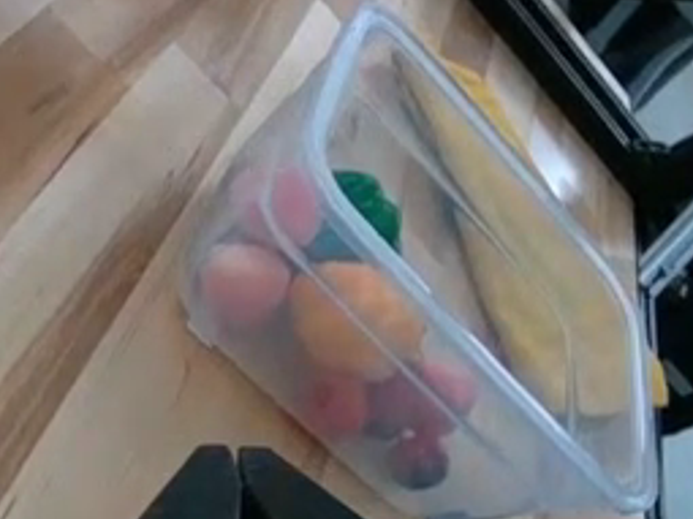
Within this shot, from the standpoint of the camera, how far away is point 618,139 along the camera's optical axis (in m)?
0.755

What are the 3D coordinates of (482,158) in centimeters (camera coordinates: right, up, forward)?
(4.9, 3.7, 35.7)

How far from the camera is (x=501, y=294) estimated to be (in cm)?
41.3

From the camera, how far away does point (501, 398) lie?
10.69 inches

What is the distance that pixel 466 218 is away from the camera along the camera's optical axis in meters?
0.382

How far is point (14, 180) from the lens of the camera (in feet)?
0.891

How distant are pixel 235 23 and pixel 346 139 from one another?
10.0 centimetres

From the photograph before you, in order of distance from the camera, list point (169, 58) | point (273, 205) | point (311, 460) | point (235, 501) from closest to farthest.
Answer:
point (235, 501), point (273, 205), point (311, 460), point (169, 58)

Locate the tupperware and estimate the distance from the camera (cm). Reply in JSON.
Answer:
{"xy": [436, 251], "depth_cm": 43.1}

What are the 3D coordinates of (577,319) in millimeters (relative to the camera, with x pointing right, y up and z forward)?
(93, -26, 388)

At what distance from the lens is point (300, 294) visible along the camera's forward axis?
0.273 meters

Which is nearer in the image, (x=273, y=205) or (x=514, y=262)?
(x=273, y=205)

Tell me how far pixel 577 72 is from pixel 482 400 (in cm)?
54.4

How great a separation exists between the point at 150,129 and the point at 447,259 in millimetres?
164

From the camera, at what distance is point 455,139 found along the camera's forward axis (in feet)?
1.167

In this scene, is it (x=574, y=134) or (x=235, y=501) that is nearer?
(x=235, y=501)

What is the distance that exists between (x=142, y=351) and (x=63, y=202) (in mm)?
56

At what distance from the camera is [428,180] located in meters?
0.375
